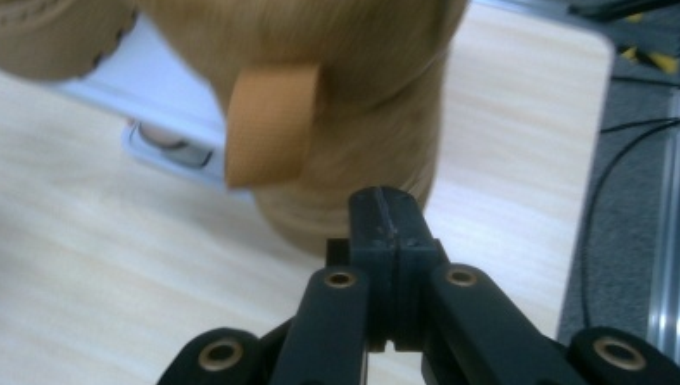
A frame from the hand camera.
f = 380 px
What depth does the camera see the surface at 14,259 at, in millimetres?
372 millimetres from the camera.
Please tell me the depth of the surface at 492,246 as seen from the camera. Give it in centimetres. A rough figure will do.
About 36 centimetres.
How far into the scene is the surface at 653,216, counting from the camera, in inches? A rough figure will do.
Around 40 inches.
